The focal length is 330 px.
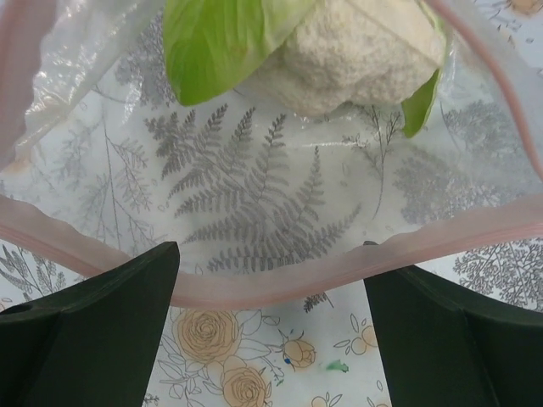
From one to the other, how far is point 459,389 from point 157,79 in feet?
0.721

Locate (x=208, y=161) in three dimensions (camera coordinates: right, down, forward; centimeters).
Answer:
(-4.0, -2.8, 20.8)

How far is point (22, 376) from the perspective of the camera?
60 mm

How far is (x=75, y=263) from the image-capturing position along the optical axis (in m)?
0.210

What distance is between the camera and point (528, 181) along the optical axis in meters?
0.192

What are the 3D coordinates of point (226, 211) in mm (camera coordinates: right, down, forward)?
(-28, 3, 205)

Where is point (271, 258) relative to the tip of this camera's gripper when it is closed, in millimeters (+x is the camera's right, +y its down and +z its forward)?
(1, 12, 52)

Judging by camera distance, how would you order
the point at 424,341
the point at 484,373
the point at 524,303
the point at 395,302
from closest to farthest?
the point at 484,373
the point at 424,341
the point at 395,302
the point at 524,303

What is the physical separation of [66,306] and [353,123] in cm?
17.5

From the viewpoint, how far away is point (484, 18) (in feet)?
0.656

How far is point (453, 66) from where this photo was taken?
0.200 meters

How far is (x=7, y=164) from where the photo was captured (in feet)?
0.717

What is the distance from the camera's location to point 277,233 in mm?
202

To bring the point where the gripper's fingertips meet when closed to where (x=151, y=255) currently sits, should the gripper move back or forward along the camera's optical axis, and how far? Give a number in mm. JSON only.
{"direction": "back", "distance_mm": 25}

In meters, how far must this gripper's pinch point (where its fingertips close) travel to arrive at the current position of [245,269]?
0.058

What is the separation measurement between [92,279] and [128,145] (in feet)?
0.443

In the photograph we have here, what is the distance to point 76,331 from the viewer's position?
0.242ft

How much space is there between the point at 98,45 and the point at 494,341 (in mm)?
257

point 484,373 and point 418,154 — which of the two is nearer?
point 484,373

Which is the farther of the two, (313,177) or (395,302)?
(313,177)

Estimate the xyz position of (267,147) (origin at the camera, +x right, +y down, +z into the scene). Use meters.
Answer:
(-0.003, -0.036, 0.206)

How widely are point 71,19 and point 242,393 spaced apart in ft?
0.861

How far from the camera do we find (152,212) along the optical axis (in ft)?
0.686

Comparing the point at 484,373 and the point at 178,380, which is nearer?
the point at 484,373

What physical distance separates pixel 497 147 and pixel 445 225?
5.6 cm

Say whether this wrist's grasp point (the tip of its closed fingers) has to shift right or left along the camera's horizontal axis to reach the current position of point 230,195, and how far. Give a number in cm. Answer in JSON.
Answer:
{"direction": "left", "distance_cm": 2.4}

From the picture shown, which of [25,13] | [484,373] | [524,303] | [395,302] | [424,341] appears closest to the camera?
[484,373]
